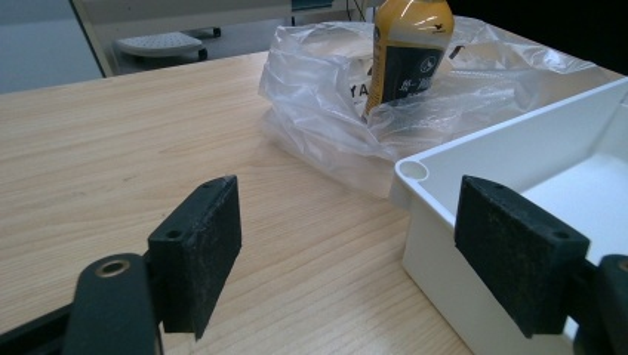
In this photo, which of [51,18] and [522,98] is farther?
[51,18]

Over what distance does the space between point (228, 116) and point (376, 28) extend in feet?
0.608

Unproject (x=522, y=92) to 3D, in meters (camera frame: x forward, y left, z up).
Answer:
(0.219, -0.143, 0.059)

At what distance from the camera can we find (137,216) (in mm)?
247

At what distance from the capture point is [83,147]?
1.003 feet

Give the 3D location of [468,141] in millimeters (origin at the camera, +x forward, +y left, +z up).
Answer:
(201, -97, 23)

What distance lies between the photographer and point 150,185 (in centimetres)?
27.2

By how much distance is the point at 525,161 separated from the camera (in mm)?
257

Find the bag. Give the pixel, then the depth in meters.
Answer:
[326, 104], 0.224 meters

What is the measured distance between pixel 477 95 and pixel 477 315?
5.43 inches

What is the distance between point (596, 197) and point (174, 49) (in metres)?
1.827

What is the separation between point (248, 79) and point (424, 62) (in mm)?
249

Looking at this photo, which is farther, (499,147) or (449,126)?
(499,147)

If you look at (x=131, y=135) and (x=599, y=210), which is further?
(x=131, y=135)

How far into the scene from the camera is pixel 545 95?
0.328 meters

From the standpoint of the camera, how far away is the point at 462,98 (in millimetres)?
213

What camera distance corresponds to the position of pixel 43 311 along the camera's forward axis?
0.193m

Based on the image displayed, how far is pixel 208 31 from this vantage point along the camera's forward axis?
2032 millimetres
